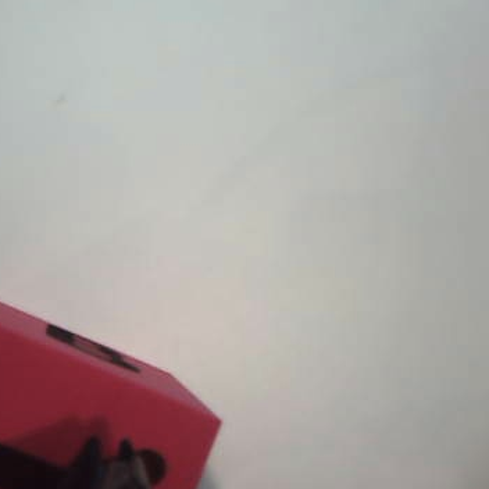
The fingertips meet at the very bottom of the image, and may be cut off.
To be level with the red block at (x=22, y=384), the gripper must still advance 19 mm.
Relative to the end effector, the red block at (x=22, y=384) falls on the left.
